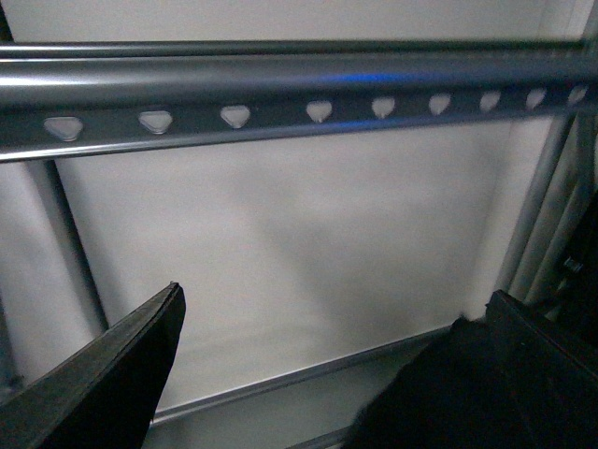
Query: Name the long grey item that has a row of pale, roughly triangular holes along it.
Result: a metal rail or beam
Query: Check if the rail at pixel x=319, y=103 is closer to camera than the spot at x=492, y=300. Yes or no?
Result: no
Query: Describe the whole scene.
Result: A grey metal bar with a row of pale cutouts runs across the upper part of the view, in front of a plain whitish panel with grey framing. Two dark gripper fingers reach in from the bottom corners, and a blurry dark shape sits at the lower right.
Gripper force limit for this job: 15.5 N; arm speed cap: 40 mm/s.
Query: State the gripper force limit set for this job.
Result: 15.5 N
